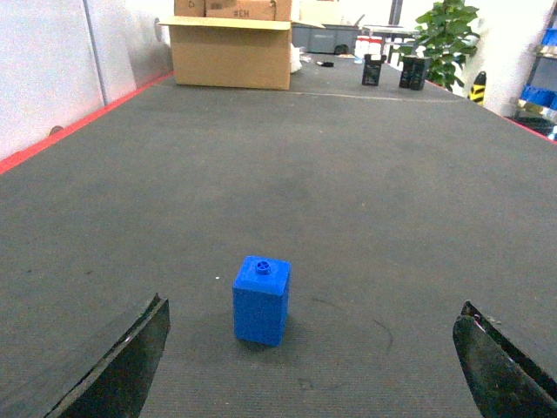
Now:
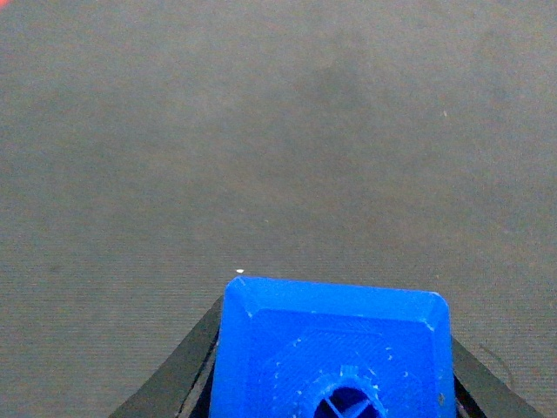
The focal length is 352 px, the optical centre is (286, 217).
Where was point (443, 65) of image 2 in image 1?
[365, 181]
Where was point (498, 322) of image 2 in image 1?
[385, 307]
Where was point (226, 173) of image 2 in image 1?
[213, 229]
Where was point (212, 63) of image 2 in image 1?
[210, 173]
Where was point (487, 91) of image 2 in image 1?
[392, 195]
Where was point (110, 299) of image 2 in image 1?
[126, 289]
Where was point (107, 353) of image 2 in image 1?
[121, 316]
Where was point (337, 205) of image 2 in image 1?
[285, 247]
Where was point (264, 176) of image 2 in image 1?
[238, 231]
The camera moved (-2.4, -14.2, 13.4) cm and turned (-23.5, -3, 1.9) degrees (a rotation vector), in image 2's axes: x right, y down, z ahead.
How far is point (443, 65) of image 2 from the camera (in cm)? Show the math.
Same point in image 1: (365, 181)
Lens distortion: small
Corrected for the turn = (365, 181) rotated by (23.5, 3, -1.9) degrees = (394, 14)
Shift in y = 14 − 65 = -51 px
Pixels from centre = 14 − 217 = -203 px
Depth = (focal length × move down − pixels from centre × move ahead) ÷ shift = (352 × (-14.2) − (-203) × 13.4) ÷ (-51) = (-4998.4 − (-2720.2)) ÷ (-51) = -2278.2 ÷ (-51) = 44.7 cm
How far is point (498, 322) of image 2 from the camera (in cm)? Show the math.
Same point in image 1: (385, 307)
Lens distortion: small
Corrected for the turn = (385, 307) rotated by (23.5, 3, -1.9) degrees = (404, 157)
Shift in y = 157 − 322 = -165 px
Pixels from centre = 157 − 217 = -60 px
Depth = (focal length × move down − pixels from centre × move ahead) ÷ shift = (352 × (-14.2) − (-60) × 13.4) ÷ (-165) = (-4998.4 − (-804)) ÷ (-165) = -4194.4 ÷ (-165) = 25.4 cm
